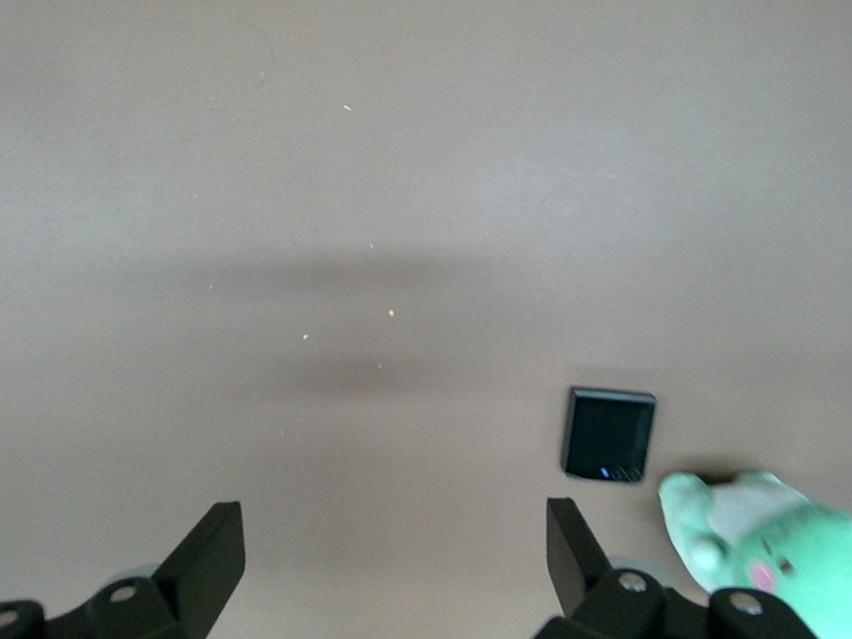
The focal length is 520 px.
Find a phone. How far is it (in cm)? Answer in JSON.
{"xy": [609, 434], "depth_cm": 45.3}
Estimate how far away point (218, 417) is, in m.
0.491
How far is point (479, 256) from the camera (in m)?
0.444
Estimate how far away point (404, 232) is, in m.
0.445
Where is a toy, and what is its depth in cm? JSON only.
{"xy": [772, 541], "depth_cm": 32.8}
